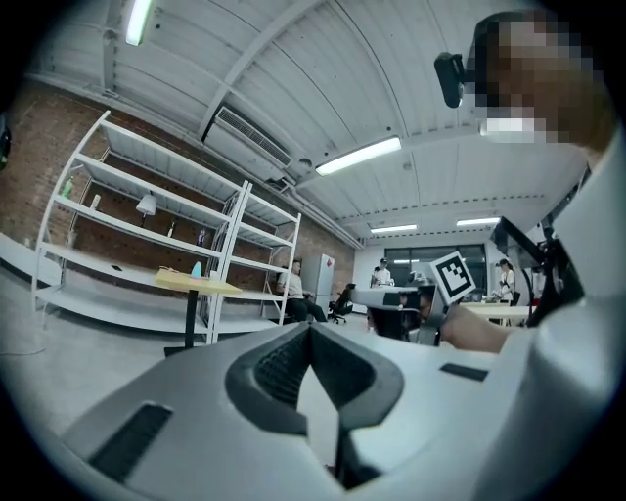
how much further is the spot at pixel (384, 140) than the table seen at (196, 284) from the cam
Answer in feet. Answer in JSON.
Answer: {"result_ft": 1.9}
Which is more close to camera, the spot at pixel (226, 332) or the spot at pixel (290, 214)? Answer in JSON.
Answer: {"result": "spot at pixel (226, 332)"}
Camera distance of the spot at pixel (384, 180), in feet? Answer in JSON.
Answer: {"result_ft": 8.1}
From this vantage point, how far off is the spot at pixel (291, 197), in feet? Answer in JSON.
Answer: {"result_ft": 9.3}
How distant is the table seen at (196, 284) from the spot at pixel (384, 180), in feet? Answer in JSON.
Answer: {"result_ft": 10.2}
For this image, determine the depth of the spot at pixel (315, 231). Answer in feet. Answer in JSON.
Answer: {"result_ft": 12.5}
Give me the depth of the spot at pixel (215, 312). Answer in feet. Answer in JSON.
Answer: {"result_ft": 4.5}
